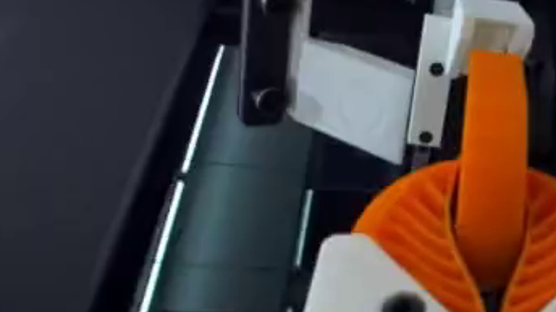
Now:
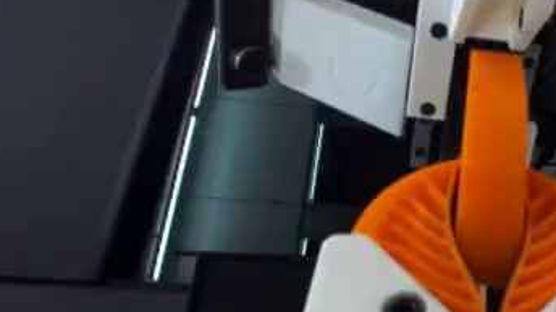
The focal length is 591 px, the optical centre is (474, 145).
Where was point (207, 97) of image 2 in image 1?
[198, 162]
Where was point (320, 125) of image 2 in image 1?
[309, 192]
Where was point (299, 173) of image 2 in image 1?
[286, 241]
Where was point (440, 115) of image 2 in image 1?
[436, 143]
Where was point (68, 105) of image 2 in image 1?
[60, 167]
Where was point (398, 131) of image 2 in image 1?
[399, 160]
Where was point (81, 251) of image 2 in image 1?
out of view
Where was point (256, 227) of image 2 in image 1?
[241, 292]
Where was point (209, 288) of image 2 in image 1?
out of view
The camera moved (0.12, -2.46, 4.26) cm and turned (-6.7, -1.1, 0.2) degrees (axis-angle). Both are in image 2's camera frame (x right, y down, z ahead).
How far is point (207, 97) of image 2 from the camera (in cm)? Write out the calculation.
In image 1: (198, 162)
Lens distortion: small
With the camera's turn undone = (198, 162) rotated by (6.7, 1.1, -0.2) degrees = (211, 94)
Shift in x = 211 - 207 = 4 px, too small to triangulate
Estimated depth ~ 321.5 cm
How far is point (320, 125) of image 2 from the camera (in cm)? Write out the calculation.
In image 1: (309, 192)
Lens distortion: small
With the camera's turn undone = (309, 192) rotated by (6.7, 1.1, -0.2) degrees = (322, 123)
Shift in x = 322 - 320 = 2 px, too small to triangulate
Estimated depth ~ 324.5 cm
